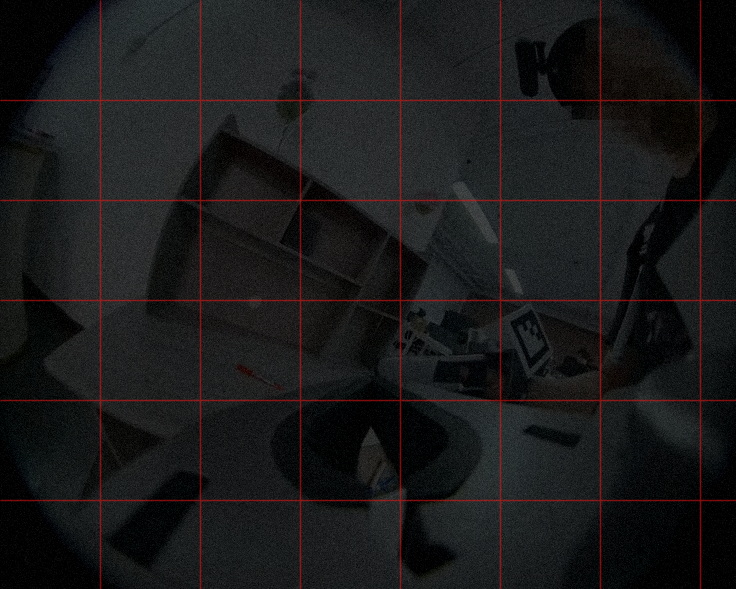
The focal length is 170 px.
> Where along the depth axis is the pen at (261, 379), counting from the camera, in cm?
35.3 centimeters.
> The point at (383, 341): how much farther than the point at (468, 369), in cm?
59.0 centimeters.
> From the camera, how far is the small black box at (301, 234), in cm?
45.7 centimeters.
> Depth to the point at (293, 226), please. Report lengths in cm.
44.0 centimeters.
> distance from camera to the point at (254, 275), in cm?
49.0 centimeters.
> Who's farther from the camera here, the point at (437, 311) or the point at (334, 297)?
The point at (437, 311).
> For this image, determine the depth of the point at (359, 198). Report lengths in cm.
61.5 centimeters.
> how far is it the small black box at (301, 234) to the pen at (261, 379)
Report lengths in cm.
39.6 centimeters.
